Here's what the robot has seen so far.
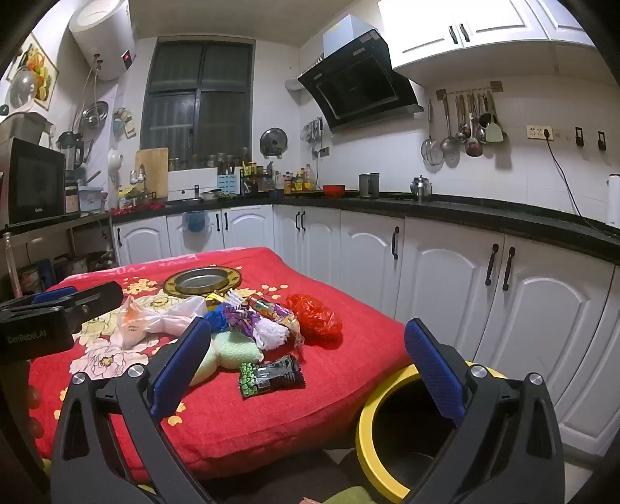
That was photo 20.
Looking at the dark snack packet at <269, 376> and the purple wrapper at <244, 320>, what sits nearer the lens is the dark snack packet.
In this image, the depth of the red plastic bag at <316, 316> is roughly 32.2 centimetres.
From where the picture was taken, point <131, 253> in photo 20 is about 132.4 centimetres away.
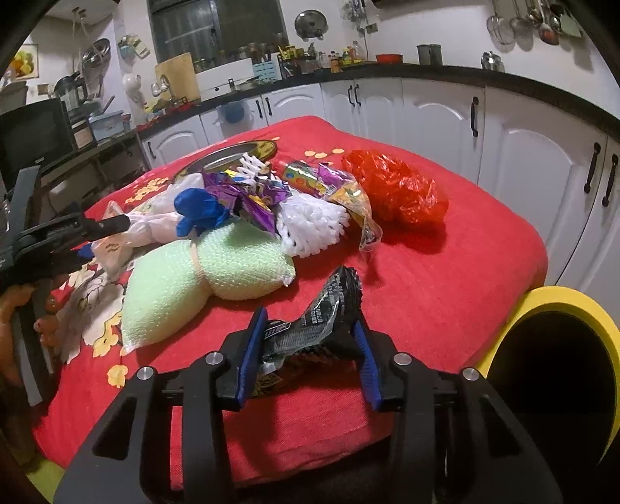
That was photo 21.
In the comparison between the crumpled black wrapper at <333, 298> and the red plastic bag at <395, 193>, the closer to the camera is the crumpled black wrapper.
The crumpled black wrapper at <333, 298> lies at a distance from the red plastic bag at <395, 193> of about 8.6 centimetres.
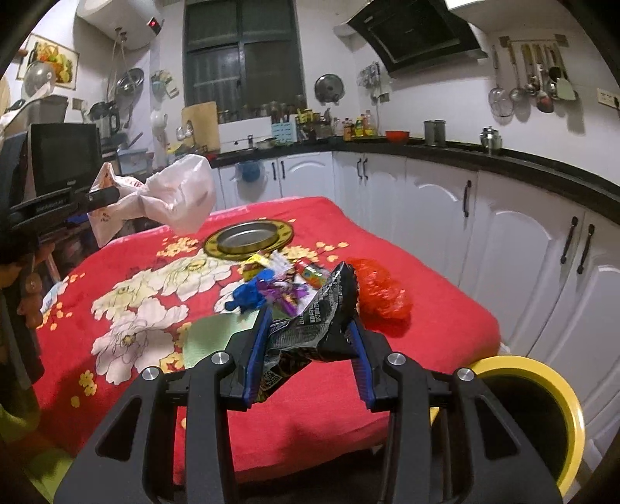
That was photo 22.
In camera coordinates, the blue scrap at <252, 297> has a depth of 24.9 centimetres.
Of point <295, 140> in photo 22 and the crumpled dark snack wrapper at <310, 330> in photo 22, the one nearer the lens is the crumpled dark snack wrapper at <310, 330> in photo 22.
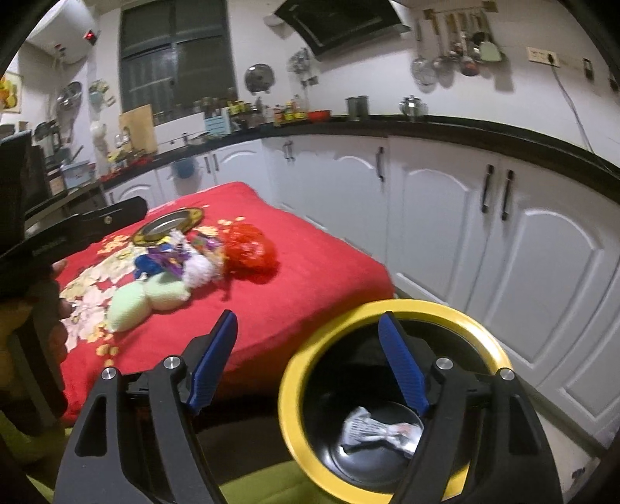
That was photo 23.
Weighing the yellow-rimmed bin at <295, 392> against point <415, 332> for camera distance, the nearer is the yellow-rimmed bin at <295, 392>.
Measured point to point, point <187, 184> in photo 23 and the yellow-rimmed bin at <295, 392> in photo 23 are 163.9 centimetres apart.
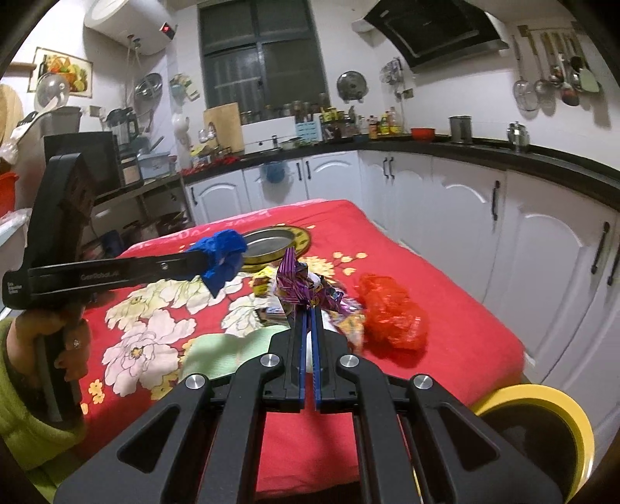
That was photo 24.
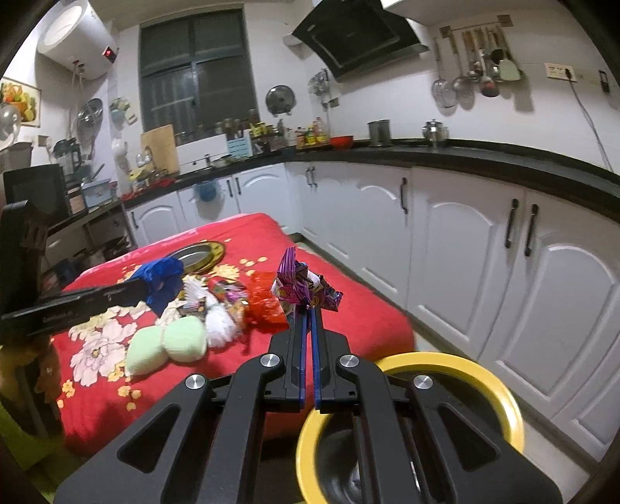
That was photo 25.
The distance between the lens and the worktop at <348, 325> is 29.5 centimetres.
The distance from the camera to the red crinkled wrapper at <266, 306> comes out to 28.6 centimetres.
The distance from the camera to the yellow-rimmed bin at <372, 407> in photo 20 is 26.4 centimetres.
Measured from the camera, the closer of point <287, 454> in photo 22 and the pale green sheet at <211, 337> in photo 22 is point <287, 454> in photo 22.
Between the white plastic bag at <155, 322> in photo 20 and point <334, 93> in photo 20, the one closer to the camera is the white plastic bag at <155, 322> in photo 20.
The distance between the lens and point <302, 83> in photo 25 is 195.4 centimetres.
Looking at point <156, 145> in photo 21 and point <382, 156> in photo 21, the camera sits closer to point <382, 156> in photo 21.
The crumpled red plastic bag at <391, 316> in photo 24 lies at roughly 20.7 centimetres from the camera.
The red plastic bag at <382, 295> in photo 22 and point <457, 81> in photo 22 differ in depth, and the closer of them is the red plastic bag at <382, 295> in photo 22.
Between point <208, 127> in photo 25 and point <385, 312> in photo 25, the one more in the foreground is point <385, 312> in photo 25.
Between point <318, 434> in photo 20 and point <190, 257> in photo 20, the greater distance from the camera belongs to point <190, 257> in photo 20.
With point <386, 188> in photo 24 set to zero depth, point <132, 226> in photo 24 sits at -28.2 centimetres.
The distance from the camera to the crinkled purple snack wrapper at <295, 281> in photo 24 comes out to 11.7 centimetres.
